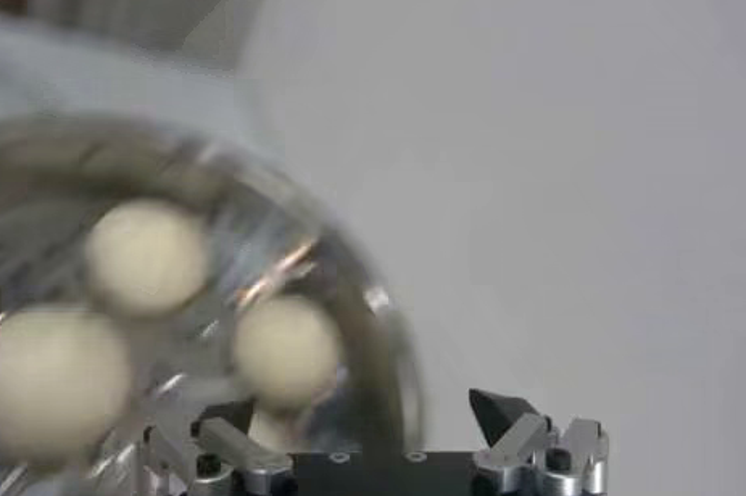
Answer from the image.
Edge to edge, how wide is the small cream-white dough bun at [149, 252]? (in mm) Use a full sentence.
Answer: The real width of the small cream-white dough bun at [149, 252] is roughly 75 millimeters.
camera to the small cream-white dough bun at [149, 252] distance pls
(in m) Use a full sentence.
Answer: Relative to the camera, the small cream-white dough bun at [149, 252] sits at a depth of 0.323 meters.
